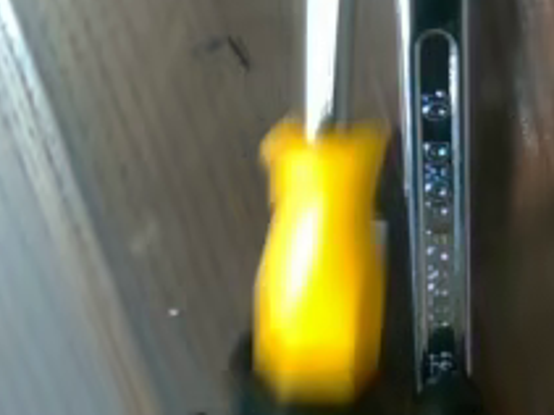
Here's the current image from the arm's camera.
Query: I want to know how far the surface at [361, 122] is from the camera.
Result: 14.4 cm
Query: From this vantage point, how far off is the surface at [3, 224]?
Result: 16.1 cm
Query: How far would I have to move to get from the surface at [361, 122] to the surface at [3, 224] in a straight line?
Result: 7.0 cm
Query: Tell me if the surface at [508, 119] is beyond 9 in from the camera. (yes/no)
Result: No
